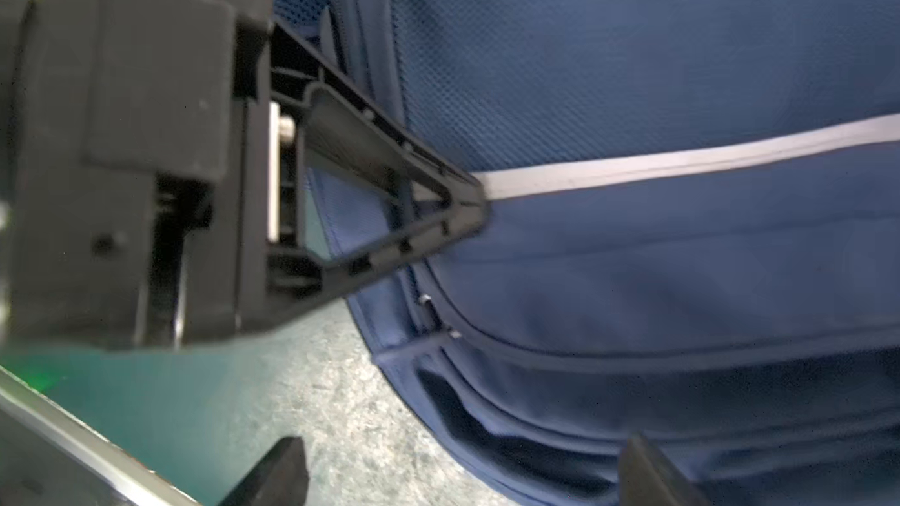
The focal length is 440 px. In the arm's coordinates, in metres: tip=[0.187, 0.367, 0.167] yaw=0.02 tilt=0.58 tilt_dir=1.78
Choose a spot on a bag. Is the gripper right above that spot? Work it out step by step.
Bag: pixel (735, 71)
Spot straight below the gripper: (473, 391)
Error right in the image ≈ 0.092 m
Error up in the image ≈ 0.101 m
Image right, in the arm's axes = (cos(yaw), sin(yaw)) = (cos(0.02), sin(0.02)) = (1.000, 0.020)
Image up, in the arm's axes = (-sin(yaw), cos(yaw)) = (-0.020, 1.000)
Move = error right × image right + error up × image up = 0.092 × (1.000, 0.020) + 0.101 × (-0.020, 1.000) = (0.090, 0.103) m
Target = tip + move = (0.187, 0.367) + (0.090, 0.103) = (0.277, 0.470) m
Distance to move = √(0.090² + 0.103²) = 0.137 m
Lined up (within 0.02 m)? 0.137 ≥ 0.02, so no
